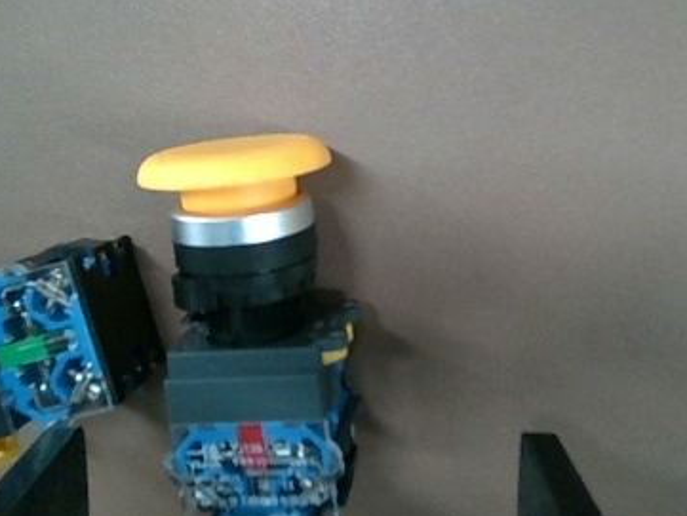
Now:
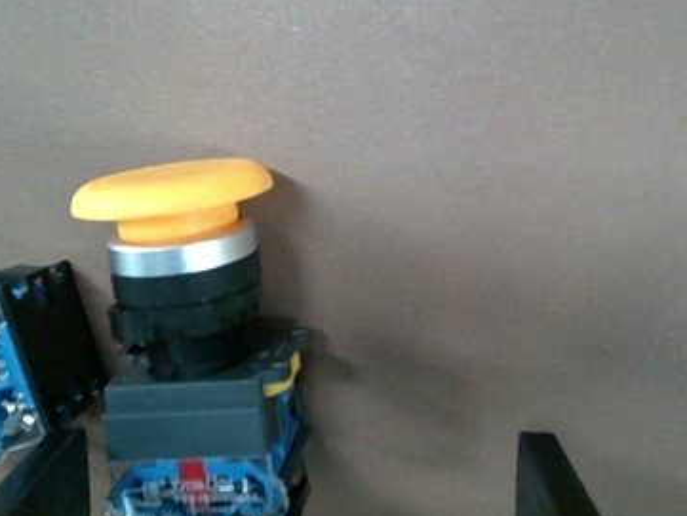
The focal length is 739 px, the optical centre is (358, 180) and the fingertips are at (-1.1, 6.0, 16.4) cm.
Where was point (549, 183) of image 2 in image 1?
[596, 163]
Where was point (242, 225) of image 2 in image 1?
[301, 199]
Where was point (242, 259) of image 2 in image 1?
[301, 232]
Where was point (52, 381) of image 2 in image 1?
[117, 351]
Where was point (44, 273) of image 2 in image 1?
[108, 247]
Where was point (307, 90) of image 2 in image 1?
[361, 69]
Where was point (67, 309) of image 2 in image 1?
[128, 283]
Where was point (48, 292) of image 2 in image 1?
[112, 265]
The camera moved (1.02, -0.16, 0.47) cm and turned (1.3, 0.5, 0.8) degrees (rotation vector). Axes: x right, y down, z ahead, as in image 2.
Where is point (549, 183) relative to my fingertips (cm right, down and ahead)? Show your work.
In image 1: (596, 163)
Lens distortion: small
With the camera's turn undone = (596, 163) rotated by (-1.3, -0.5, -0.8) degrees = (589, 177)
Shift in x = 589 - 549 = 40 px
Pixels from centre = 589 - 358 = 231 px
Depth = (focal length · move right - pixels from centre · move ahead) / shift = (739 · 1.02 - 231 · 0.47) / 40 = (753.78 - 108.57) / 40 = 645.21 / 40 = 16.1 cm
Right of the camera = (x - centre x) · depth / focal length = (549 - 358) · 16.1 / 739 = 4.2 cm
Down from the camera = (y - centre y) · depth / focal length = (183 - 180) · 16.1 / 739 = 0.1 cm
Offset = (right, down, depth) - fingertips = (4.2, 0.1, 16.1) - (-1.1, 6.0, 16.4) = (5.3, -5.9, -0.3) cm
Would closing now pinch that exact spot? no
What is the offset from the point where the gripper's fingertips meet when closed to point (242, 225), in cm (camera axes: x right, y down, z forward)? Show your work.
In image 1: (301, 199)
Lens distortion: small
With the camera's turn undone = (301, 199) rotated by (-1.3, -0.5, -0.8) degrees = (295, 217)
Shift in x = 295 - 242 = 53 px
Pixels from centre = 295 - 358 = -63 px
Depth = (focal length · move right - pixels from centre · move ahead) / shift = (739 · 1.02 - (-63) · 0.47) / 53 = (753.78 - (-29.61)) / 53 = 783.39 / 53 = 14.8 cm
Right of the camera = (x - centre x) · depth / focal length = (242 - 358) · 14.8 / 739 = -2.3 cm
Down from the camera = (y - centre y) · depth / focal length = (225 - 180) · 14.8 / 739 = 0.9 cm
Offset = (right, down, depth) - fingertips = (-2.3, 0.9, 14.8) - (-1.1, 6.0, 16.4) = (-1.2, -5.1, -1.6) cm
Would closing now pinch that exact spot? no
